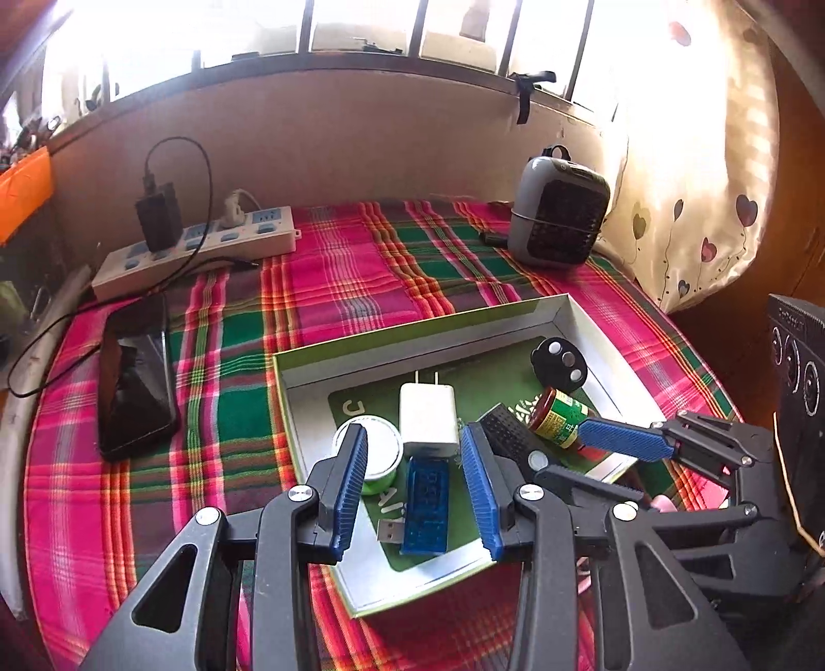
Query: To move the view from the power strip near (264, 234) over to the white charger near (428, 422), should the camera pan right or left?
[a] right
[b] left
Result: [a]
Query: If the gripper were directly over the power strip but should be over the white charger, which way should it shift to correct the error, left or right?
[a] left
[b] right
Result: [b]
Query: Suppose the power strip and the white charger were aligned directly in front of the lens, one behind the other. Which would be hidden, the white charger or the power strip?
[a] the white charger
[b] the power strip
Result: [b]
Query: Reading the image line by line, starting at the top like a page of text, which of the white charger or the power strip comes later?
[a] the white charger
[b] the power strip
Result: [a]
